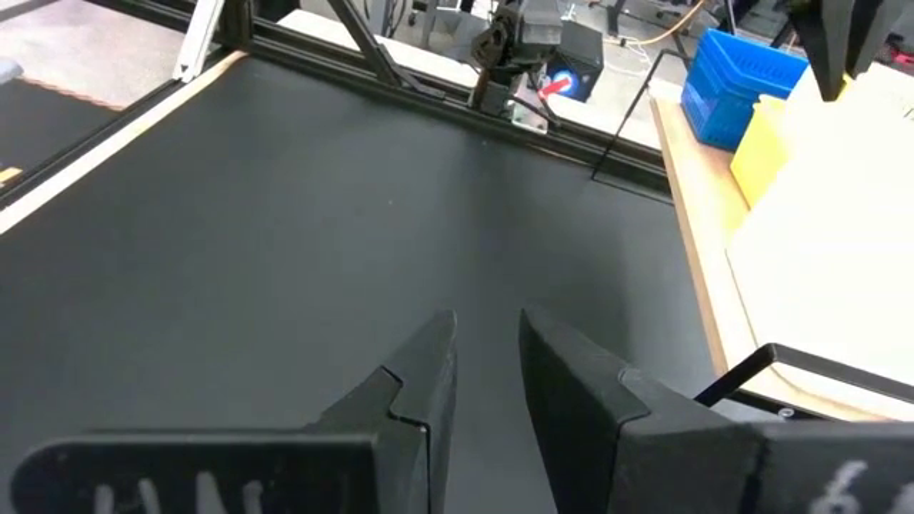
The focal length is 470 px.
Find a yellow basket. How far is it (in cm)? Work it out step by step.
Location: (760, 159)
Endpoints: (745, 196), (783, 102)
Size in pixels = √((783 - 745)² + (196 - 102)²) = 101 px
Actual size ≈ 7.4 cm
Distance from the camera = focal length × actual size / size in pixels = 470 × 7.4 / 101 = 34.4 cm
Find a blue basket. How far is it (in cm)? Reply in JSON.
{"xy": [744, 77], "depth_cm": 38.9}
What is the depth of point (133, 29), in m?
0.60
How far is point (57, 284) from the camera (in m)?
0.35
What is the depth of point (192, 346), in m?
0.34
